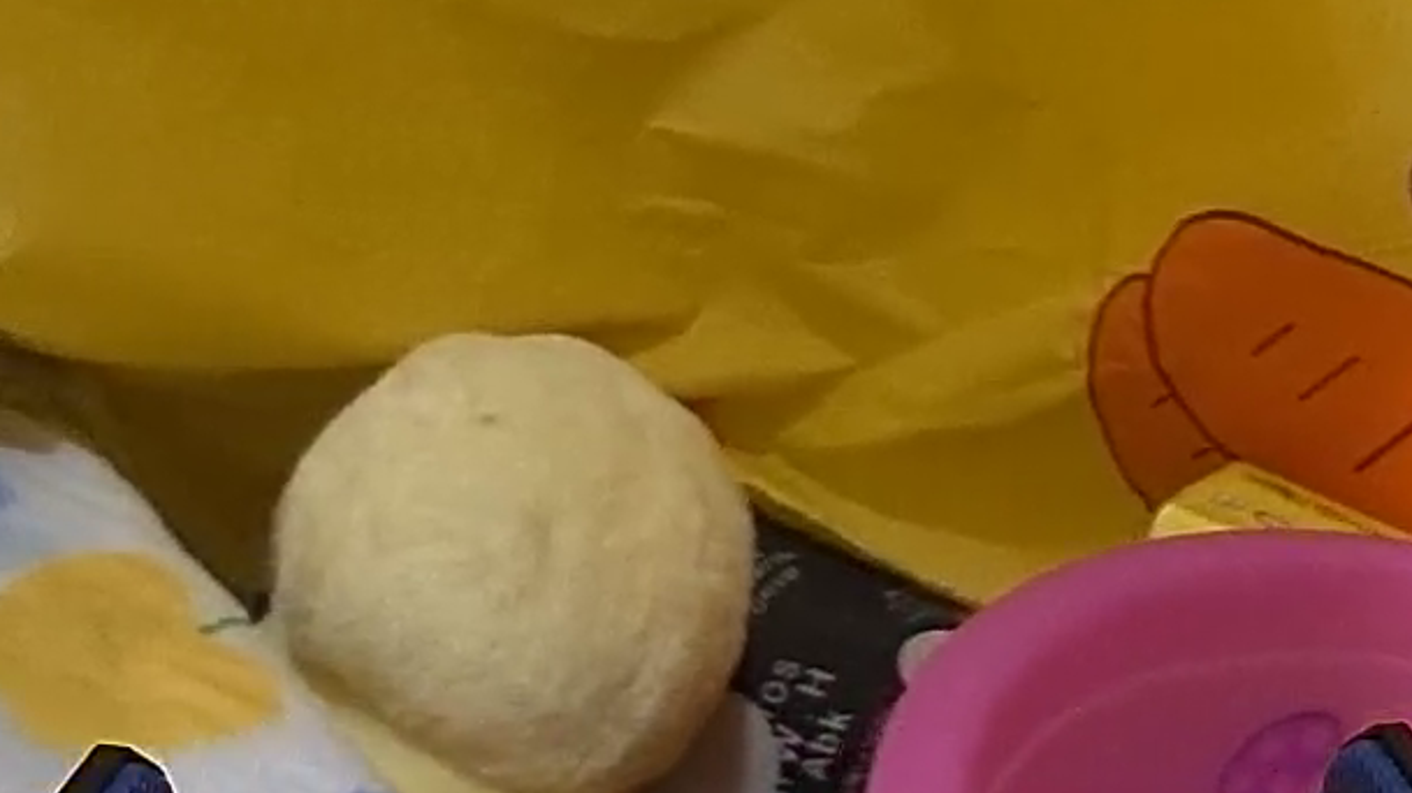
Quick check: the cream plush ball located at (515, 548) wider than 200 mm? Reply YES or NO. NO
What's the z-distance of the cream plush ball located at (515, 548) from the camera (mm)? around 363 mm
